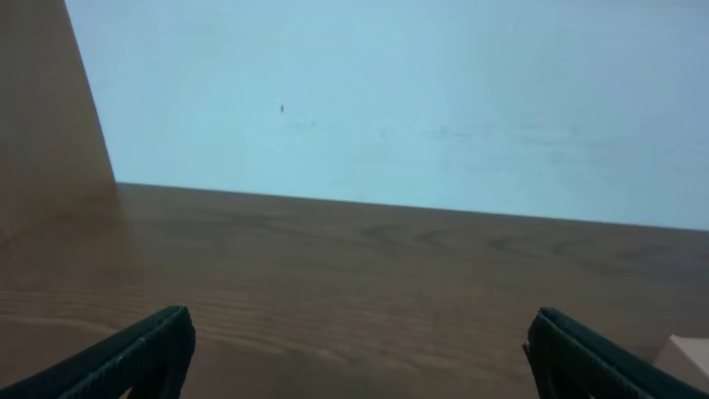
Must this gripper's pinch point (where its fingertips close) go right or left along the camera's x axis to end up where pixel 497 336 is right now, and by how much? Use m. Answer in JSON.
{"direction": "right", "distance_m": 0.157}

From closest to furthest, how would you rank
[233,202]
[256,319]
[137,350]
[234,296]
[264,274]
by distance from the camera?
1. [137,350]
2. [256,319]
3. [234,296]
4. [264,274]
5. [233,202]

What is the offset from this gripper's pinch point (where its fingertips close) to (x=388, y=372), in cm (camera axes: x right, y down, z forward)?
(3.1, 13.7, 25.8)

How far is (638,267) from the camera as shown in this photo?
0.522 metres

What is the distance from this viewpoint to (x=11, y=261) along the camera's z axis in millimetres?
493

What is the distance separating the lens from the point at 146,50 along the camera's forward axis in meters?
0.603

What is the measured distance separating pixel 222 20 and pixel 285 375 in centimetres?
52.4

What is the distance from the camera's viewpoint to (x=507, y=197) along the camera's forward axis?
0.629m

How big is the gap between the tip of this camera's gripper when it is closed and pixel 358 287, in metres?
0.380

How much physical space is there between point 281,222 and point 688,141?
25.75 inches

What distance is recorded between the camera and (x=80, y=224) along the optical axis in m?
0.585

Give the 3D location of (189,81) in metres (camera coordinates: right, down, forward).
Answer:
(-0.290, -0.205, 0.618)

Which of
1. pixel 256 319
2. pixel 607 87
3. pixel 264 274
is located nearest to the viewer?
pixel 256 319

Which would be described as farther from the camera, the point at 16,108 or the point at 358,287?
the point at 16,108

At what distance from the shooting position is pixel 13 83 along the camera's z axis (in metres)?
0.526

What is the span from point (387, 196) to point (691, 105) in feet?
1.568

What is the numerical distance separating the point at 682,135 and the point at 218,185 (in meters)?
0.791

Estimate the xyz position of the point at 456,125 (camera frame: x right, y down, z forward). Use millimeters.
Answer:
(160, -120, 583)

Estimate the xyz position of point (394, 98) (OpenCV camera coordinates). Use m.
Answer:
(0.059, -0.164, 0.578)

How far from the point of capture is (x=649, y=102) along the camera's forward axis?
1.736 feet

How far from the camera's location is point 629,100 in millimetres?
531

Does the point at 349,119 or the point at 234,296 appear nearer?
the point at 234,296

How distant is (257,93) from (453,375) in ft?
1.678

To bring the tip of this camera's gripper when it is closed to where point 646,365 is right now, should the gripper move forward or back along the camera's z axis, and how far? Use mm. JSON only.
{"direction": "back", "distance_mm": 31}

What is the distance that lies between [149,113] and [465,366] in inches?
26.02

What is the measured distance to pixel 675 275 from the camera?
0.509 meters

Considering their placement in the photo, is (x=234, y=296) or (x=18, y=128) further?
(x=18, y=128)
